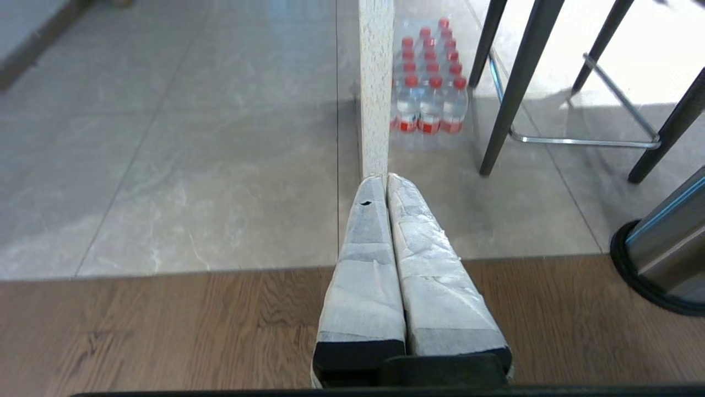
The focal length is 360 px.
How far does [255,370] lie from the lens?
68.2cm

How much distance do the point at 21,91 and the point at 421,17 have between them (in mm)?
1576

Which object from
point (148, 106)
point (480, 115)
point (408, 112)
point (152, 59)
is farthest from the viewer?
point (152, 59)

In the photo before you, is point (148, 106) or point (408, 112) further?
point (148, 106)

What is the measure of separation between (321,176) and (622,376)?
0.779m

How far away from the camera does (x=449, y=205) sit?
91.4 cm

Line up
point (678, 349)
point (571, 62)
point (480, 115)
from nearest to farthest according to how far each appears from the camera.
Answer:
point (678, 349) → point (480, 115) → point (571, 62)

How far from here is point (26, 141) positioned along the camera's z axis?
1.118 meters

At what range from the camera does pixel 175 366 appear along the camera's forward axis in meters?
0.691

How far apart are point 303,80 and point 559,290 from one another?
102.0 centimetres

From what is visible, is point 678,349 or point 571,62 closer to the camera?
point 678,349

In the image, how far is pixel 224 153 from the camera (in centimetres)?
105.6

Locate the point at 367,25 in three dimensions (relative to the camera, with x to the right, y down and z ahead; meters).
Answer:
(0.017, -0.205, 0.403)

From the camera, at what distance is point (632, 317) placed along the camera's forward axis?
72.7 cm

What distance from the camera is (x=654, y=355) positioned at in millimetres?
684

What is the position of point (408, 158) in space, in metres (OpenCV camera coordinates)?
(0.161, -0.137, 1.021)

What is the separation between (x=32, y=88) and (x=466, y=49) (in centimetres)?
162.2

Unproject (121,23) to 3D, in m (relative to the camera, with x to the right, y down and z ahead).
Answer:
(-1.048, -0.834, 1.616)

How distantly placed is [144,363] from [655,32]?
6.698ft

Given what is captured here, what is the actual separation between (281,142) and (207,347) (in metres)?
0.603

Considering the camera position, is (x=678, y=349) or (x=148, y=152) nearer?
(x=678, y=349)

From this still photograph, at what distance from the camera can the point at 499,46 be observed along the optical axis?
139.5 centimetres

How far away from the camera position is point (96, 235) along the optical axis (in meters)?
0.886
